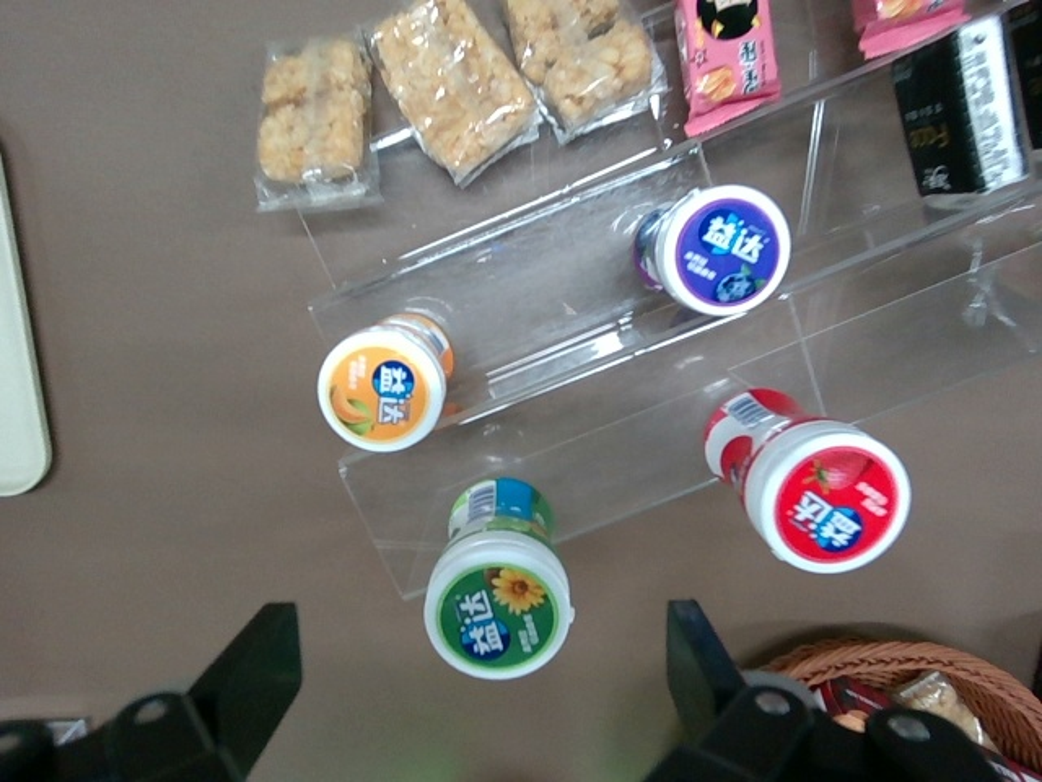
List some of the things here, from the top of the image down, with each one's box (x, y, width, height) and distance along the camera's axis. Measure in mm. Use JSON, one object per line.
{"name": "pink snack packet", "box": [676, 0, 104, 137], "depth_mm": 346}
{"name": "black box", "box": [892, 16, 135, 180], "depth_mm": 286}
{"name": "white plastic object", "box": [0, 160, 50, 337], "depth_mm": 449}
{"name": "white plastic object", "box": [641, 184, 150, 132], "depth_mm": 263}
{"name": "white plastic object", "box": [317, 313, 137, 140], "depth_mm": 273}
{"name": "white plastic object", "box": [705, 389, 205, 184], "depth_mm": 223}
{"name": "white plastic object", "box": [425, 477, 150, 202], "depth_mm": 229}
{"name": "brown wicker basket", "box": [767, 639, 275, 132], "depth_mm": 456}

